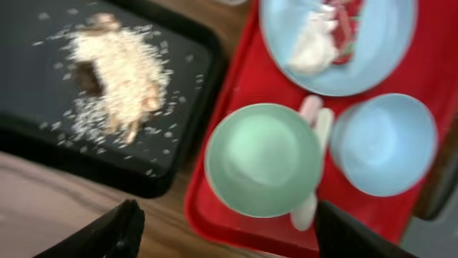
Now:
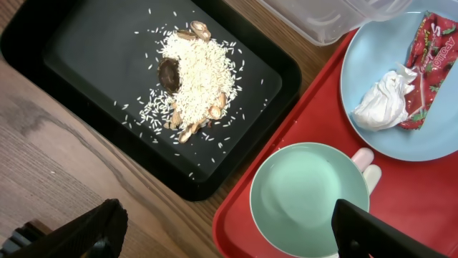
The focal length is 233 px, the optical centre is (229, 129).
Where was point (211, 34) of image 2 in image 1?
[121, 22]
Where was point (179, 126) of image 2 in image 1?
[120, 128]
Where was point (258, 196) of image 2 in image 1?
[221, 171]
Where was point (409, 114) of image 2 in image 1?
[340, 50]
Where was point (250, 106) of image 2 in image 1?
[187, 86]
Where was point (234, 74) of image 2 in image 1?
[159, 58]
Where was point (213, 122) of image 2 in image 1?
[153, 113]
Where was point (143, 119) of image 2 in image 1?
[80, 132]
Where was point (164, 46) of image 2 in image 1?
[72, 50]
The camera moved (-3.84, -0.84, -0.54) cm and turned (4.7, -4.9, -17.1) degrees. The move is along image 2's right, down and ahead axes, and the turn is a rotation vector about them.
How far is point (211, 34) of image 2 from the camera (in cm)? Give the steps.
Same point in image 1: (121, 22)
Lens distortion: small
Corrected for the turn = (121, 22) rotated by (-4.7, 4.9, 17.1) degrees = (178, 25)
Shift in x = 178 - 211 = -33 px
Pixels from centre = 178 - 229 = -51 px
Depth = (focal length * move right - pixels from centre * move ahead) / shift = (233 * (-3.84) - (-51) * (-0.54)) / (-33) = (-894.72 - 27.54) / (-33) = -922.26 / (-33) = 27.9 cm
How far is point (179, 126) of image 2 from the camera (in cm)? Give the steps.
Same point in image 1: (120, 128)
Lens distortion: small
Corrected for the turn = (120, 128) rotated by (-4.7, 4.9, 17.1) degrees = (145, 119)
Shift in x = 145 - 179 = -34 px
Pixels from centre = 145 - 229 = -84 px
Depth = (focal length * move right - pixels from centre * move ahead) / shift = (233 * (-3.84) - (-84) * (-0.54)) / (-34) = (-894.72 - 45.36) / (-34) = -940.08 / (-34) = 27.6 cm
